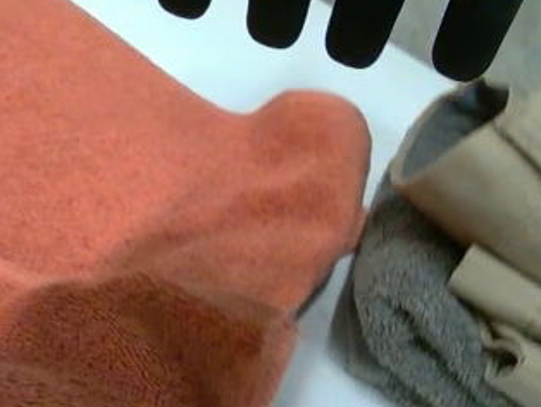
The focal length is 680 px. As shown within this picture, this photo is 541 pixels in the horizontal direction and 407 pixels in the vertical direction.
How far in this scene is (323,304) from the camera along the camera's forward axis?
0.331 m

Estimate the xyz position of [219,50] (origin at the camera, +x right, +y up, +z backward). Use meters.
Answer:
(-0.036, 0.107, -0.477)

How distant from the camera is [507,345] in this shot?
257mm

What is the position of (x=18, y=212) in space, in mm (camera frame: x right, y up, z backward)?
(-104, -4, -271)

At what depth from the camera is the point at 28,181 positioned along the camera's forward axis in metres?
0.285

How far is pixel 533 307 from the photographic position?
0.257 metres

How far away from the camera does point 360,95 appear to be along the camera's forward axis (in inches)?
21.08

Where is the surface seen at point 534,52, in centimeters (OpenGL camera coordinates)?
(23.1, 13.3, -63.2)

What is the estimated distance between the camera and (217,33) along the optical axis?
1.626 ft

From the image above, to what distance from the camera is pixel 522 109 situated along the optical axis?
9.97 inches

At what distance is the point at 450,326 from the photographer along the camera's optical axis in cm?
26.8

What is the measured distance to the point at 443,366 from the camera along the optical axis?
27.4 centimetres

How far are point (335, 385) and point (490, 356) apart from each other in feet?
0.218
